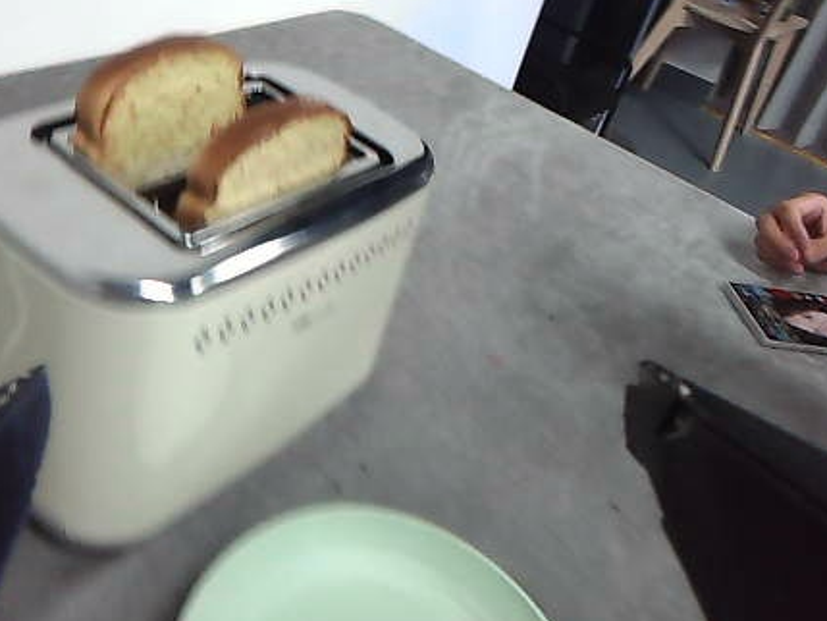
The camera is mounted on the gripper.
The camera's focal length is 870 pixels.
Question: To grab the toaster near (193, 332), do I steer left or right?
Answer: My answer: left.

Question: What's the forward offset of the toaster near (193, 332) from the fingertips along the tool axis?
Answer: Looks like 22.4 centimeters.

